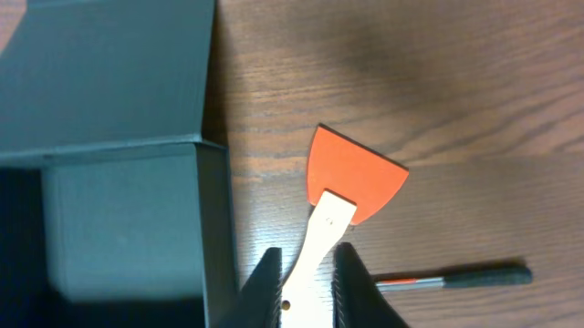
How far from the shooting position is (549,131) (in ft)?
0.928

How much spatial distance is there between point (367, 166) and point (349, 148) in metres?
0.023

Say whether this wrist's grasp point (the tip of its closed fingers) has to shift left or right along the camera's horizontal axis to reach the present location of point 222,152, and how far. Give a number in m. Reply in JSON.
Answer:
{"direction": "left", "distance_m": 0.063}

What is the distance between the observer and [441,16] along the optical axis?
0.290 metres

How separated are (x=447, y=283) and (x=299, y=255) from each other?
14.5 centimetres

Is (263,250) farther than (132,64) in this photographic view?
Yes

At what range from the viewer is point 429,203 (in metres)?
0.287

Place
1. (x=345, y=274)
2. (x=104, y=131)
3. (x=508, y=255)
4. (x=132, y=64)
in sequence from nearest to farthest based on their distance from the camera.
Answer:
(x=345, y=274) < (x=104, y=131) < (x=132, y=64) < (x=508, y=255)

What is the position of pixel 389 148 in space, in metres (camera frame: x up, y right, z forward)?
(0.013, 0.098, 0.289)

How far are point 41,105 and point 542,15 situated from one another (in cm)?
46.3

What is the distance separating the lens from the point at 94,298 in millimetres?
299

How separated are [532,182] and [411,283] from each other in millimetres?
152

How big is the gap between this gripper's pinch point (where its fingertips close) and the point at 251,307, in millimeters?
33

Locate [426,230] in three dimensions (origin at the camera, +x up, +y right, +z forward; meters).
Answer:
(-0.066, 0.133, 0.287)

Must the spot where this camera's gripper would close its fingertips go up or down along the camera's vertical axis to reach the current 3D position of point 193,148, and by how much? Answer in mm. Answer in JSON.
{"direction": "up", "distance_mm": 46}

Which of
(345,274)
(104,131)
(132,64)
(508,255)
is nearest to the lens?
(345,274)

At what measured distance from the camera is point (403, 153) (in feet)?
0.948

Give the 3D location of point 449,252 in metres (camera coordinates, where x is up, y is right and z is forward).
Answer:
(-0.088, 0.155, 0.285)

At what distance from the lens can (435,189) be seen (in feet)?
0.941

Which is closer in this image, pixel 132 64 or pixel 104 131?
pixel 104 131

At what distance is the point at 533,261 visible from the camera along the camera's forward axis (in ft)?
0.922

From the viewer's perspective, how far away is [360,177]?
0.284m

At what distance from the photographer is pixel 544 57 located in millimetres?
284

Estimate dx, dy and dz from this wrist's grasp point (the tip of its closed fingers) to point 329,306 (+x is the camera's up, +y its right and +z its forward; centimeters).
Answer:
(-10.7, 4.0, 19.5)

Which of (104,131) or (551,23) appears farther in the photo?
(551,23)

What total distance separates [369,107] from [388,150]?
47 mm

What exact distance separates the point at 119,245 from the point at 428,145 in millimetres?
324
